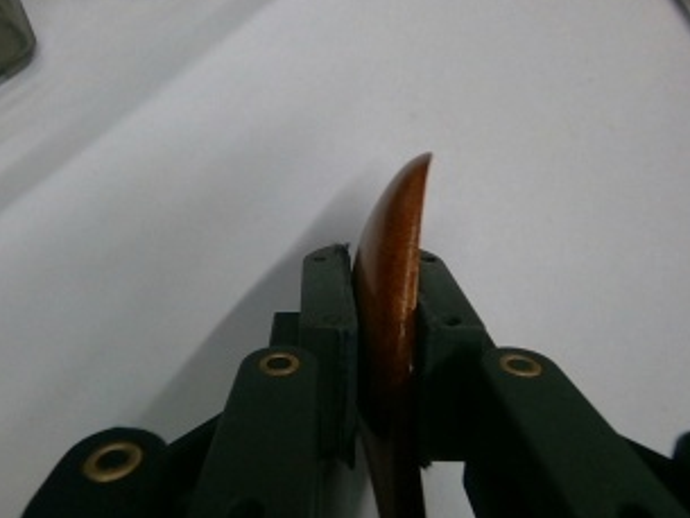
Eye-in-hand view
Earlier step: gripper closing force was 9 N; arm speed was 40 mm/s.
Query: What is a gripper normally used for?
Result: Grasping and holding objects
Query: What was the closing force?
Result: 9 N
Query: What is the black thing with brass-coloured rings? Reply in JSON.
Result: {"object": "robot gripper"}
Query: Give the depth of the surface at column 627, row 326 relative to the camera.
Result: Roughly 13.6 centimeters from the viewpoint.
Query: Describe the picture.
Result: A black gripper holds a glossy brown, curved object with a pointed tip above a plain whitish surface.
